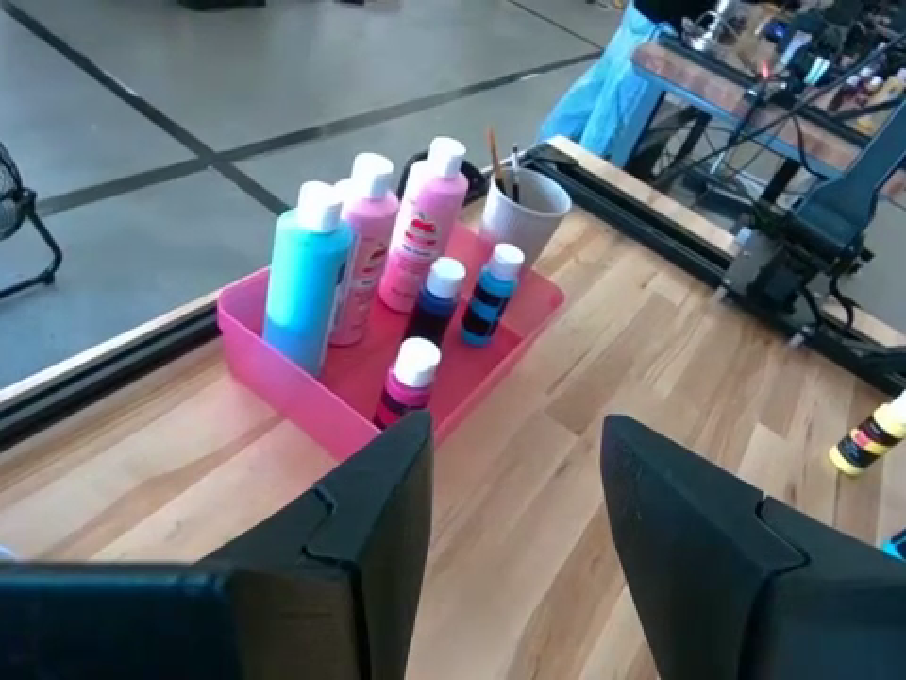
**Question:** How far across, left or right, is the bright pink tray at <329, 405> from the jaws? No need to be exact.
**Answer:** It comes to 10 cm to the left.

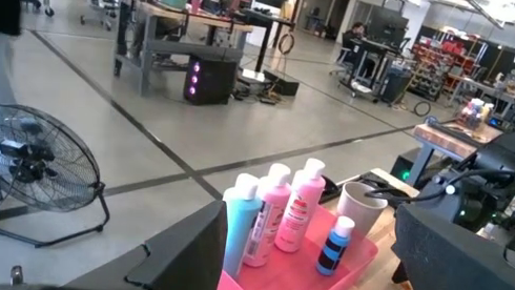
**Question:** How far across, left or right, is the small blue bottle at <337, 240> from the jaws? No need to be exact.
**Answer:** It comes to 8 cm to the right.

